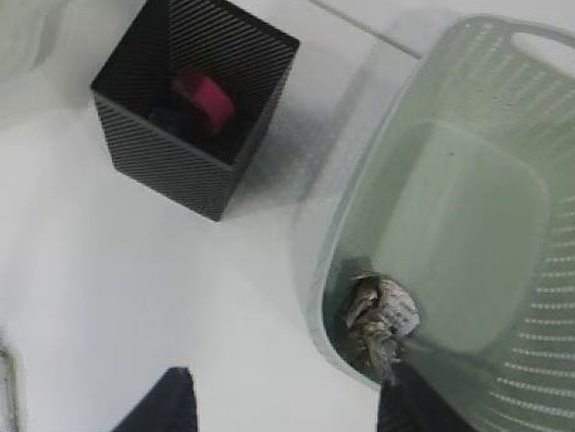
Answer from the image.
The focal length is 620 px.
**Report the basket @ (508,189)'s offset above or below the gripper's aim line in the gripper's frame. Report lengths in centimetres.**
down 5.9

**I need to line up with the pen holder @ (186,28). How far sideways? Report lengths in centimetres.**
left 4.6

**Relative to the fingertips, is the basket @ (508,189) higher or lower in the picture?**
higher

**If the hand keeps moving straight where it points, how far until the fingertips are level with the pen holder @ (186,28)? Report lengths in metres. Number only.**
0.239

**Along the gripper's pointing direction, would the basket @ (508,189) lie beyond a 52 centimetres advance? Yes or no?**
no

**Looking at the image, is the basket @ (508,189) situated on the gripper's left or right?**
right

